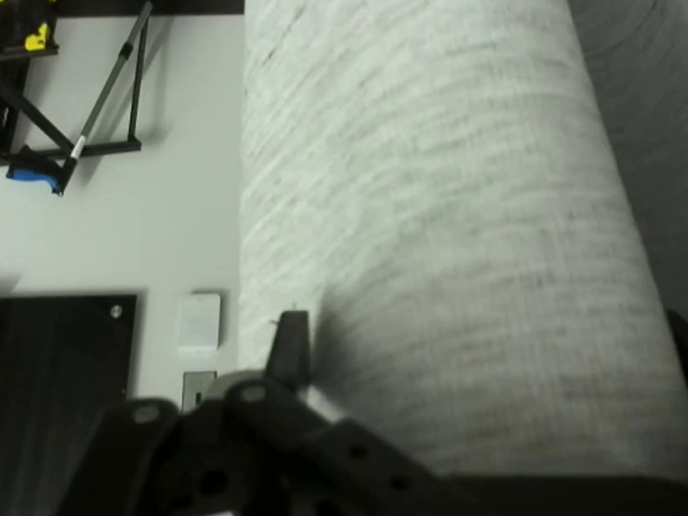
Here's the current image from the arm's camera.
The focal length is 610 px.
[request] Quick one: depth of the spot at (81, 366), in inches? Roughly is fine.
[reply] 52 in.
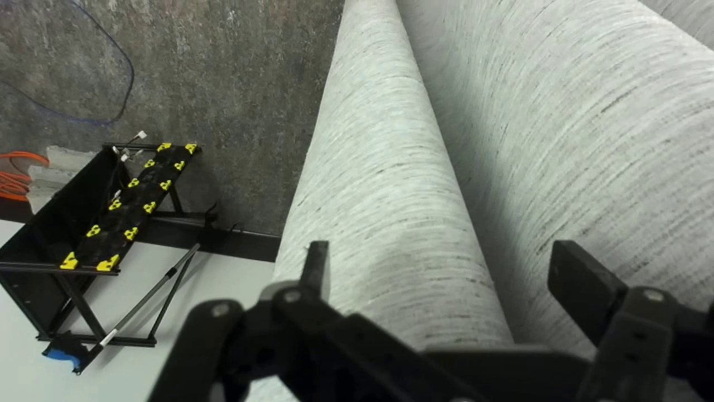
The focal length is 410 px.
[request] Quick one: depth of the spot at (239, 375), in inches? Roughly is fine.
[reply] 4 in.
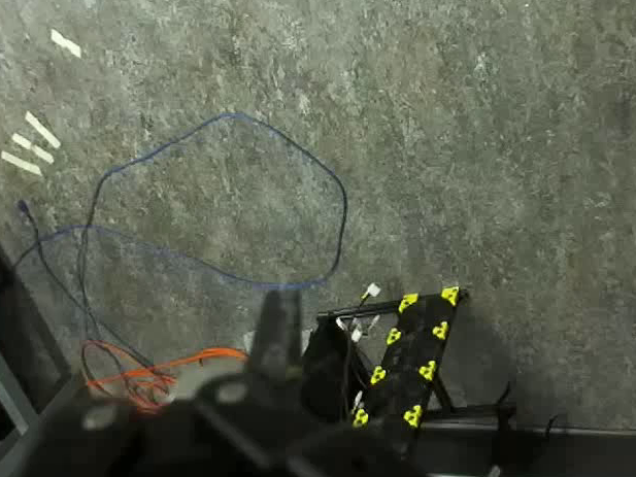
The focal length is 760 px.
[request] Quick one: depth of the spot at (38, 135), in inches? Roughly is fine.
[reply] 75 in.
